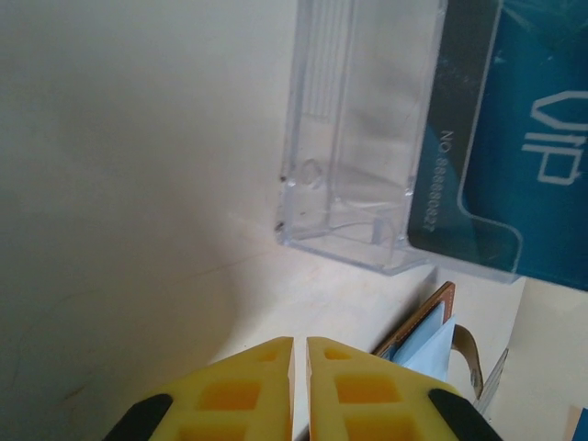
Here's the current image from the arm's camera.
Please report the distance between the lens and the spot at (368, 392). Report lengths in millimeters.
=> Close to 71 mm.
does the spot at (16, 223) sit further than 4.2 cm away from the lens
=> yes
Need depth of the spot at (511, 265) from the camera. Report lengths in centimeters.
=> The spot at (511, 265) sits about 9 cm away.
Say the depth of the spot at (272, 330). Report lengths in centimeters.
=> About 11 cm.
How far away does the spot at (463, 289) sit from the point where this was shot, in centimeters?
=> The camera is 28 cm from the spot at (463, 289).
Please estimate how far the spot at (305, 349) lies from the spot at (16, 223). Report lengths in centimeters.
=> Estimated: 6 cm.
